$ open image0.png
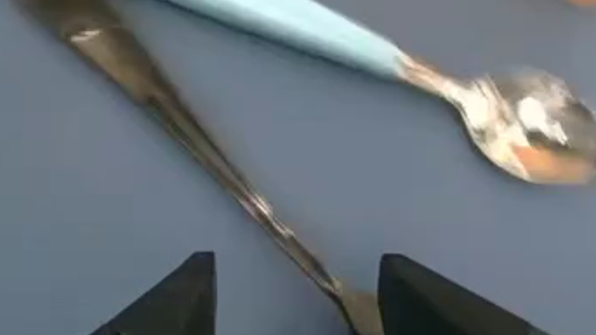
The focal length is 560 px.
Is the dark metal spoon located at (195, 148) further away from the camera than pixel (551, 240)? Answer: nope
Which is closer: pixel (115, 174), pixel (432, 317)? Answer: pixel (432, 317)
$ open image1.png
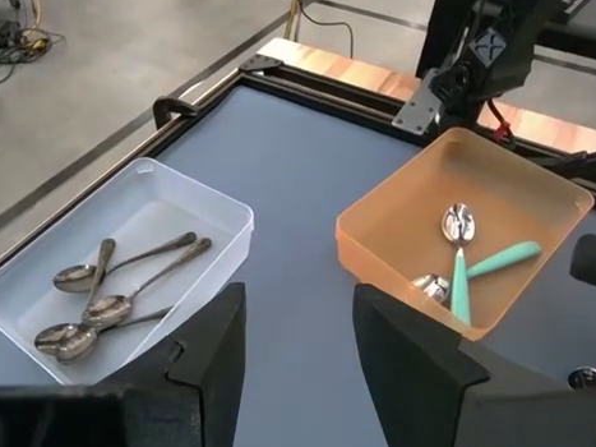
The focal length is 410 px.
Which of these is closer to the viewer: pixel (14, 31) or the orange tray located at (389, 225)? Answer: orange tray located at (389, 225)
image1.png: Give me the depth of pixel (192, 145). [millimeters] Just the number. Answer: 631
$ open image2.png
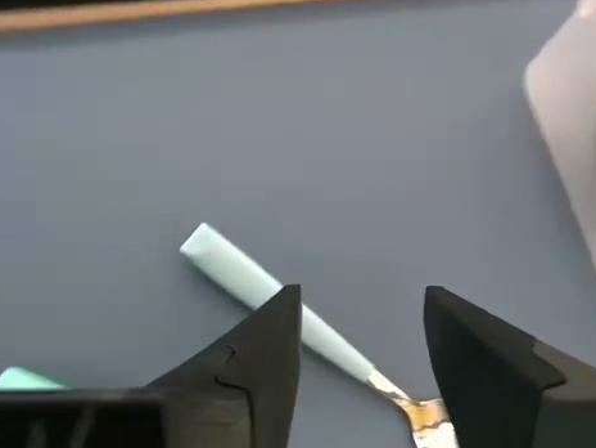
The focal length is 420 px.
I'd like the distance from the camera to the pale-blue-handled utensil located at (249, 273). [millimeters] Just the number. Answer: 167
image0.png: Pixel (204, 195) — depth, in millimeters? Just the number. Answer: 132
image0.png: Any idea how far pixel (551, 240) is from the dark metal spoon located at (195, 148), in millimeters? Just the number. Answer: 108
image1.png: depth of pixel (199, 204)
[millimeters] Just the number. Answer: 514
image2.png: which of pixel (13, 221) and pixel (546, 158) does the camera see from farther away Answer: pixel (546, 158)
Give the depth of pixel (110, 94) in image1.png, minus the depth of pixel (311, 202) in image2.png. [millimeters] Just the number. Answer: 2008
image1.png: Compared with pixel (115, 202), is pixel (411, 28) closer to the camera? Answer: nope
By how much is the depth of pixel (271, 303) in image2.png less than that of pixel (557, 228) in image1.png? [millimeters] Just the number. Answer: 448
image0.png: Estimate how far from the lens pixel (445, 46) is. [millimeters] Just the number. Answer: 161
